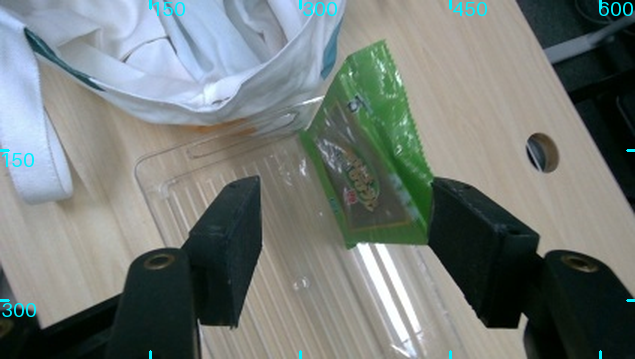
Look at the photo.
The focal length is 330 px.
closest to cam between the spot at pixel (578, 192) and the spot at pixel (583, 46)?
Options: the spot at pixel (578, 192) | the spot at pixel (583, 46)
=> the spot at pixel (578, 192)
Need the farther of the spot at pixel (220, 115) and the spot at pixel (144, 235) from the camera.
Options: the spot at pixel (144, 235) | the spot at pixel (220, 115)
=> the spot at pixel (144, 235)
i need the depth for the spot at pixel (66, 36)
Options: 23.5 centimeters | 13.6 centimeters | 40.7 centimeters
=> 23.5 centimeters
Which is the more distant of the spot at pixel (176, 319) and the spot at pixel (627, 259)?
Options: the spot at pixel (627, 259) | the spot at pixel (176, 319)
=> the spot at pixel (627, 259)
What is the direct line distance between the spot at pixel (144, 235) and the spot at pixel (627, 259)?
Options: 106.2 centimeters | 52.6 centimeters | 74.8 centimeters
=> 52.6 centimeters
